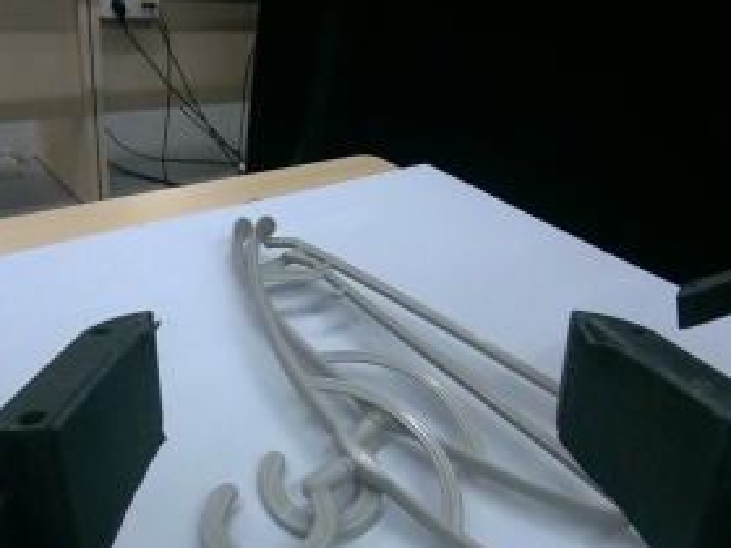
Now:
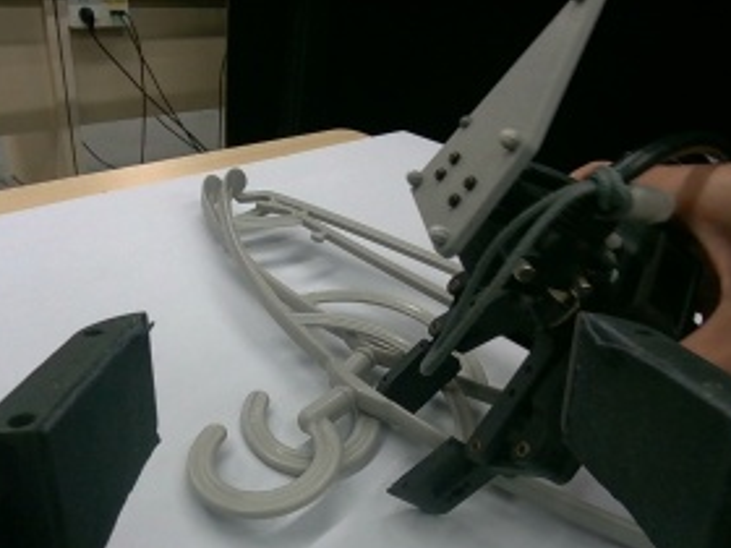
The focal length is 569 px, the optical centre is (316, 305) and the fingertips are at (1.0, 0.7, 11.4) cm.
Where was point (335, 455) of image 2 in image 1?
[332, 525]
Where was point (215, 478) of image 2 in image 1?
[226, 541]
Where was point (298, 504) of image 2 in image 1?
out of view
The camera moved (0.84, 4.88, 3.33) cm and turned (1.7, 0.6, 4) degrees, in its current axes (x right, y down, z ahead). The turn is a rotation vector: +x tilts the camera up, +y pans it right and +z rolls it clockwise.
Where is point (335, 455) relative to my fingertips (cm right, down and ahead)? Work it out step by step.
Same point in image 1: (332, 525)
Lens distortion: small
Without the rotation = (332, 525) rotated by (-1.7, -0.6, -4) degrees = (342, 543)
Shift in y = 543 − 455 = 88 px
Pixels from centre = 543 − 305 = 238 px
Depth = (focal length × move down − pixels from centre × move ahead) / shift = (569 × 4.88 − 238 × 3.33) / 88 = (2776.72 − 792.54) / 88 = 1984.18 / 88 = 22.5 cm
Right of the camera = (x − centre x) × depth / focal length = (335 − 316) × 22.5 / 569 = 0.8 cm
Down from the camera = (y − centre y) × depth / focal length = (455 − 305) × 22.5 / 569 = 5.9 cm
Offset = (right, down, depth) − fingertips = (0.8, 5.9, 22.5) − (1.0, 0.7, 11.4) = (-0.2, 5.2, 11.1) cm
Is that point where the fingertips would close? no
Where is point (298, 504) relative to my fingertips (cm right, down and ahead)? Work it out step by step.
Same point in image 1: out of view, so can't triangulate
Depth ≈ 21.7 cm
Right of the camera = (x − centre x) × depth / focal length = (298 − 316) × 21.7 / 569 = -0.7 cm
Down from the camera = (y − centre y) × depth / focal length = (504 − 305) × 21.7 / 569 = 7.6 cm
Offset = (right, down, depth) − fingertips = (-0.7, 7.6, 21.7) − (1.0, 0.7, 11.4) = (-1.7, 6.9, 10.3) cm
Is that point where the fingertips would close? no
